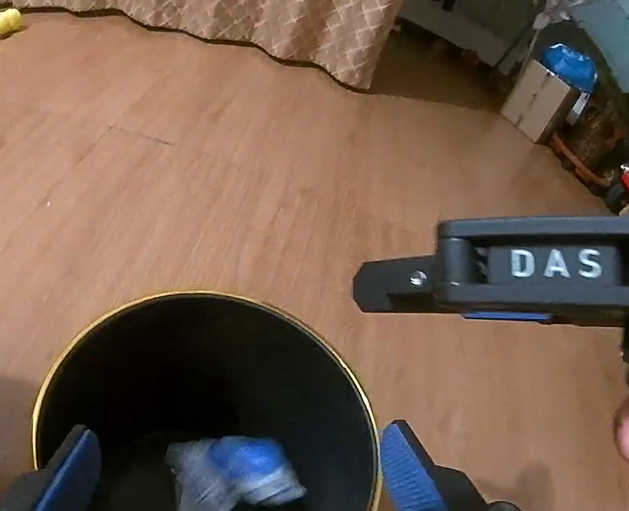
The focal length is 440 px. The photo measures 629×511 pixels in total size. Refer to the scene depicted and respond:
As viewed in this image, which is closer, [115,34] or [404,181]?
[404,181]

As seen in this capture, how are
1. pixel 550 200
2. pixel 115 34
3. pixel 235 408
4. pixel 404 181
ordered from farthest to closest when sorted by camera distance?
pixel 550 200, pixel 115 34, pixel 404 181, pixel 235 408

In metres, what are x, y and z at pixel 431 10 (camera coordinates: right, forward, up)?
(0.809, 2.399, 1.577)

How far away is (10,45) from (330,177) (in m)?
1.098

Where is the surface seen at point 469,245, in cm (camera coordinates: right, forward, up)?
(4.2, 11.2, 0.4)

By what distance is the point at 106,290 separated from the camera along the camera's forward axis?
0.573m

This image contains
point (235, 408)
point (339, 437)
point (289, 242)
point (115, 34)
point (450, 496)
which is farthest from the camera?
point (115, 34)

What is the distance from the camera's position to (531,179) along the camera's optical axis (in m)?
1.599

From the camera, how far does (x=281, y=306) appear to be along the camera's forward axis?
0.673m

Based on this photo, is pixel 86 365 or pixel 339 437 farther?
pixel 339 437

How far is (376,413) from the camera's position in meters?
0.605

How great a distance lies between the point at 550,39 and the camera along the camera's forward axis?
6.425ft

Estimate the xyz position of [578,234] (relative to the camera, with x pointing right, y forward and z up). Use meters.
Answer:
(0.064, 0.091, 0.007)

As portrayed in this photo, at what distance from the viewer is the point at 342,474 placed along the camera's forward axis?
1.061ft

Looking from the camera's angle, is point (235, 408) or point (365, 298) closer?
point (365, 298)

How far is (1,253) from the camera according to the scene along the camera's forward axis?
0.539 m

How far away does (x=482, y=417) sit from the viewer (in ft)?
2.227

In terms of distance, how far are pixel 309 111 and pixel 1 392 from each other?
1.049 m

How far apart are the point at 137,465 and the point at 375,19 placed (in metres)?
1.385

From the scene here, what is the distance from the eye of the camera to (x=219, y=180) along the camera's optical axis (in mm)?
837

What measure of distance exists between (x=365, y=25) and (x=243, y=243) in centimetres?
97.5

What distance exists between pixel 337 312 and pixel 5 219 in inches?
22.91

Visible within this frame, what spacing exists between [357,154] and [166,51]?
693 mm
